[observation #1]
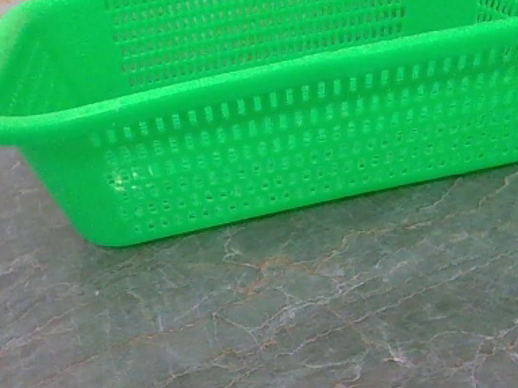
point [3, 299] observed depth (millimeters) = 268
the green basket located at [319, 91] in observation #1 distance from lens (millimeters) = 232
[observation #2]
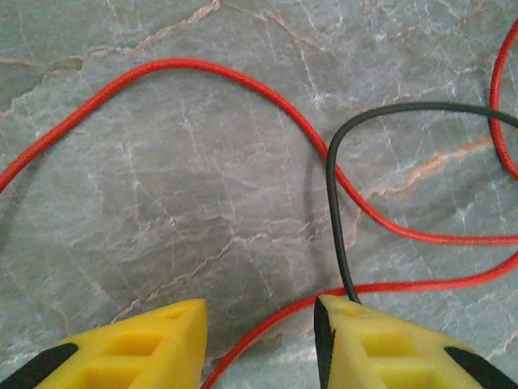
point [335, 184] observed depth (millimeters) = 115
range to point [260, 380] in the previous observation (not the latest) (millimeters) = 210
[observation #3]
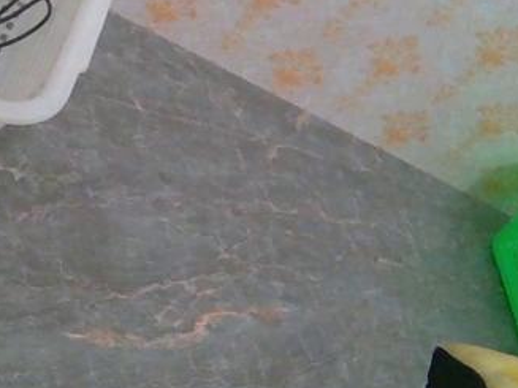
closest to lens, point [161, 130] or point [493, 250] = point [161, 130]
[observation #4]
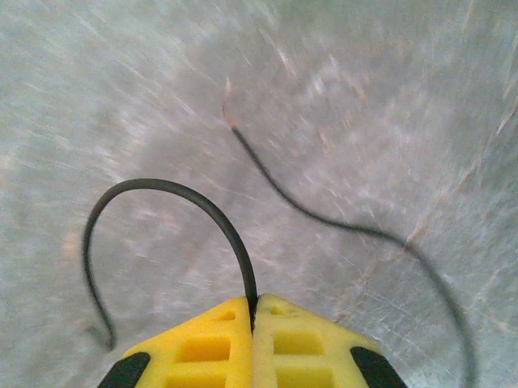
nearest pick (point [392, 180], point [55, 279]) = point [392, 180]
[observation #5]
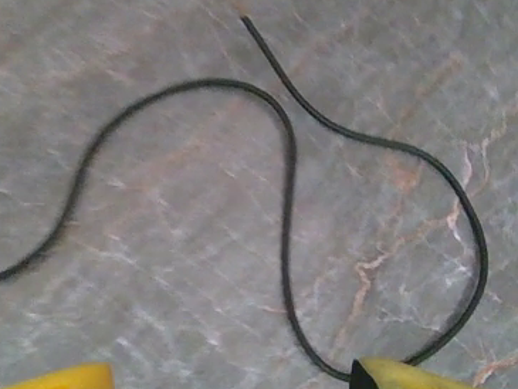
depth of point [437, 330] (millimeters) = 242
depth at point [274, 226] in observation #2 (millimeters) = 116
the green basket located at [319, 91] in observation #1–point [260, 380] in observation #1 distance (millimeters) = 124
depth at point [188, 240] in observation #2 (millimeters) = 109
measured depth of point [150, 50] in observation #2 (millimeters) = 110
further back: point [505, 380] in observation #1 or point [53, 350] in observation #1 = point [53, 350] in observation #1
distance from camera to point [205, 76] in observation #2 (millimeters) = 113
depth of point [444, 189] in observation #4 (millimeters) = 156
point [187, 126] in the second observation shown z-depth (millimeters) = 111
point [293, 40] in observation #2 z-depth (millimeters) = 121
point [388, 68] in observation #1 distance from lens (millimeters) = 226
